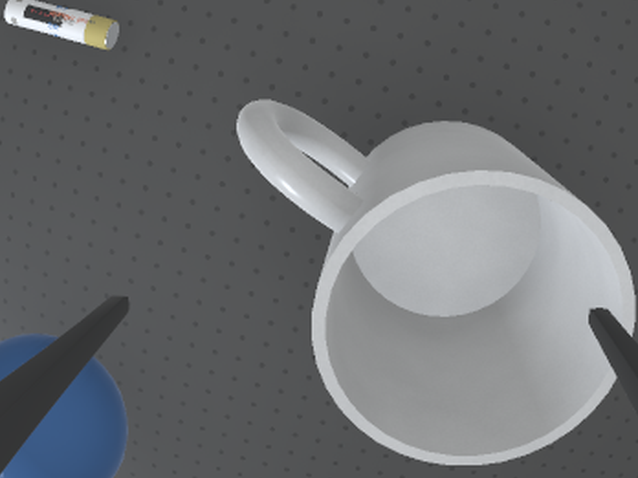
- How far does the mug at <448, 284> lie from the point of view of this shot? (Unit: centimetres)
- 22.1 centimetres
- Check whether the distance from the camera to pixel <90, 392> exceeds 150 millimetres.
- Yes
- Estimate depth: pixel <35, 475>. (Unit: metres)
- 0.193 metres
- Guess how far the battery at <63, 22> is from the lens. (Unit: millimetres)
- 203 millimetres
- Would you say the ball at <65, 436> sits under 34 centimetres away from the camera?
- Yes
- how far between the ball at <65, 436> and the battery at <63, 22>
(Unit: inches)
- 5.4 inches
